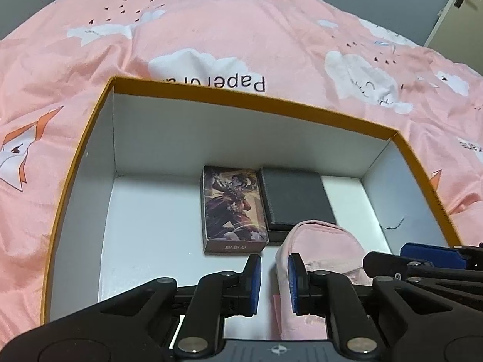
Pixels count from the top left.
The camera's distance to the pink pouch near <323, 245> comes out to 0.240 metres.
The illustrated card box near <233, 212> measures 0.058 metres across.
The depth of the illustrated card box near <233, 212> is 0.263 metres.
distance from the pink pouch near <323, 245> to the illustrated card box near <233, 212> is roughly 0.088 metres
